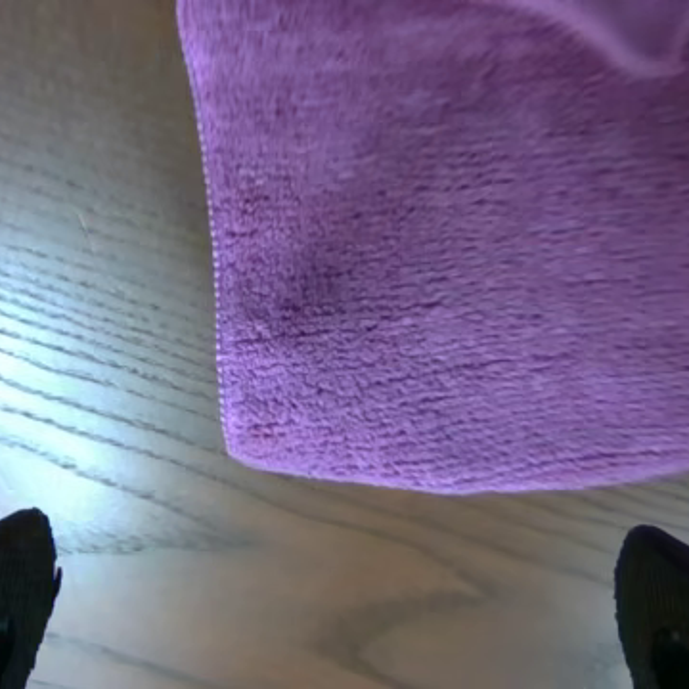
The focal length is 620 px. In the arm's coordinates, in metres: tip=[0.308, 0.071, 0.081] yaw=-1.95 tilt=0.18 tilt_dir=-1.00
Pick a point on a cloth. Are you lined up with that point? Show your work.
Cloth: pixel (571, 261)
Going straight down, the gripper lands at: (303, 389)
Error right in the image ≈ 0.075 m
Error up in the image ≈ 0.034 m
Image right, in the arm's axes = (cos(yaw), sin(yaw)) = (cos(-1.95), sin(-1.95)) = (-0.370, -0.929)
Image up, in the arm's axes = (-sin(yaw), cos(yaw)) = (0.929, -0.370)
Move = error right × image right + error up × image up = 0.075 × (-0.370, -0.929) + 0.034 × (0.929, -0.370) = (0.004, -0.082) m
New position = tip + move = (0.308, 0.071) + (0.004, -0.082) = (0.312, -0.011) m
Length of the move = √(0.004² + (-0.082)²) = 0.082 m
Lined up (within 0.02 m)? 0.082 ≥ 0.02, so no
